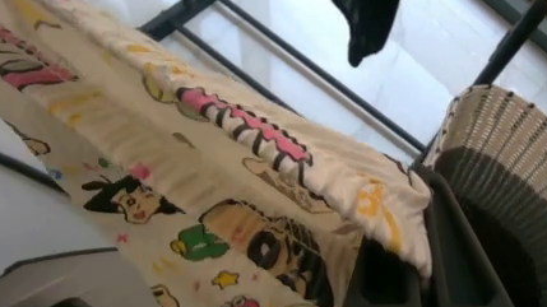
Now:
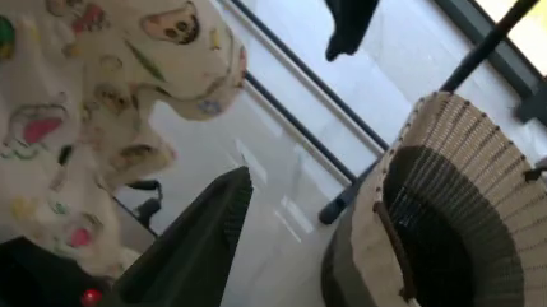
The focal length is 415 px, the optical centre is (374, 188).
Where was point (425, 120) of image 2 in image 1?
[462, 120]
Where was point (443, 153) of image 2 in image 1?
[487, 152]
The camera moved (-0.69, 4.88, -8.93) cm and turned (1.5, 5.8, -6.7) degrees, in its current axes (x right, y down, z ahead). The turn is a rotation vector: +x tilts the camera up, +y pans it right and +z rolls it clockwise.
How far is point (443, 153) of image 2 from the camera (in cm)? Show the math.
Match in image 1: (487, 152)
Lens distortion: small
Corrected for the turn = (487, 152) rotated by (-1.5, -5.8, 6.7) degrees = (446, 174)
Shift in y = 174 − 153 = 21 px
Pixels from centre = 174 − 188 = -14 px
Depth = (focal length × move down − pixels from centre × move ahead) ÷ shift = (415 × 4.88 − (-14) × (-8.93)) ÷ 21 = (2025.2 − 125.02) ÷ 21 = 1900.18 ÷ 21 = 90.5 cm
